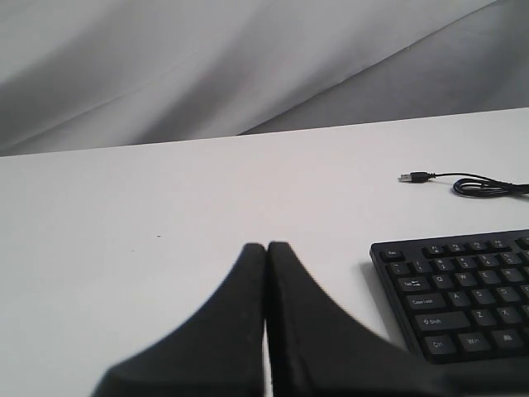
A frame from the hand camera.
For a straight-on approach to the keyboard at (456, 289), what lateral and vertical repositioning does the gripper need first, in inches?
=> right: 6 in, down: 5 in
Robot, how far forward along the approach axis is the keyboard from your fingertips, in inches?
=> approximately 7 in
